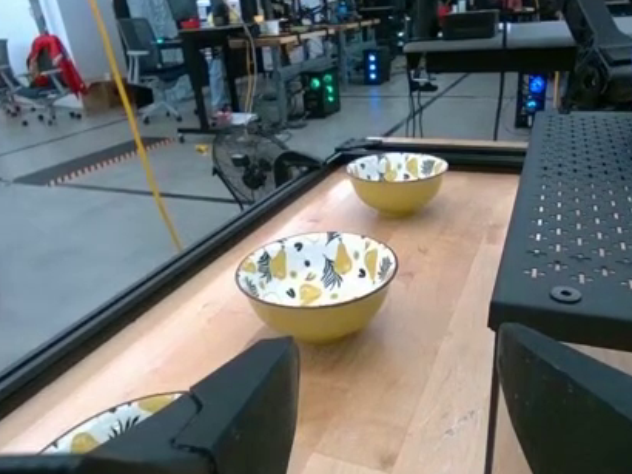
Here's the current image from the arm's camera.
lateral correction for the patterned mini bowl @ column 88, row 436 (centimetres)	left 14.2
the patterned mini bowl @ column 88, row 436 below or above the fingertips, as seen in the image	below
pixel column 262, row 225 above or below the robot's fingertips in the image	above
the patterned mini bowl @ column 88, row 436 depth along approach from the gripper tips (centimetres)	10.8
